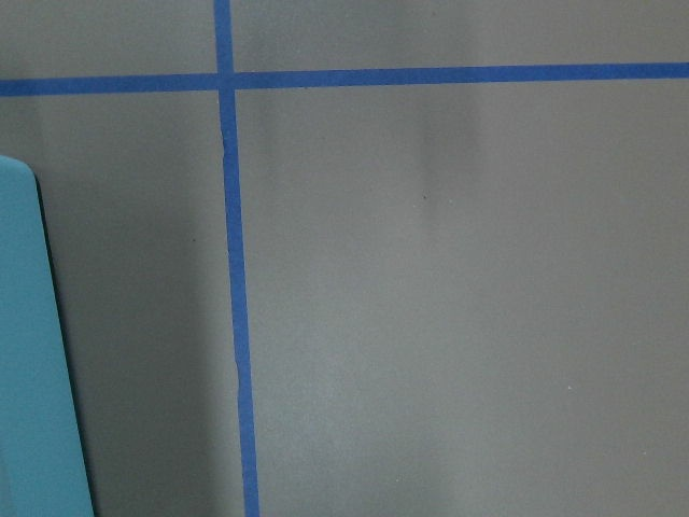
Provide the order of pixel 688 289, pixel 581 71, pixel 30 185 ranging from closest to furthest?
pixel 30 185
pixel 581 71
pixel 688 289

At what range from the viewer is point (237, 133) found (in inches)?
12.65

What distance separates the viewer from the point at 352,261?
0.34m

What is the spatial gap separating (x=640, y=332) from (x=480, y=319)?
0.12 m

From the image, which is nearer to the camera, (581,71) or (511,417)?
(581,71)

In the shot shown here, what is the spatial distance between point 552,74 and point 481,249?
0.407 ft

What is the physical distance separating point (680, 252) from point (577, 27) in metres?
0.17

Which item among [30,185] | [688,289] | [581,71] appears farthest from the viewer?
[688,289]

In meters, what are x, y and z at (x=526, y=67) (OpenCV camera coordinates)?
(0.120, -0.125, 0.327)

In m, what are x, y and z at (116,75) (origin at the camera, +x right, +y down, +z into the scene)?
(-0.144, -0.114, 0.313)

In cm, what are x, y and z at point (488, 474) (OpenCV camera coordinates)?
(10.4, 15.8, 36.1)

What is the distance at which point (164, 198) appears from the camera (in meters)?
0.32

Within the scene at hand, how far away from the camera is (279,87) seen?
0.32 m

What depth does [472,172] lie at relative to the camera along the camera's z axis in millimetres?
334

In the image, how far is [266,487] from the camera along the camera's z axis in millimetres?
352

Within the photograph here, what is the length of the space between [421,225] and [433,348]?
0.09 metres

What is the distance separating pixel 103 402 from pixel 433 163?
27.5 cm

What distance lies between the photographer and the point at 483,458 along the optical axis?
359 millimetres

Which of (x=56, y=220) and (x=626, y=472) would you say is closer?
(x=56, y=220)

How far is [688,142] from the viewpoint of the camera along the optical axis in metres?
0.34

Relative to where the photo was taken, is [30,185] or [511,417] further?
[511,417]

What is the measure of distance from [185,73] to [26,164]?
0.12 m

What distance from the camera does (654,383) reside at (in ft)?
1.18
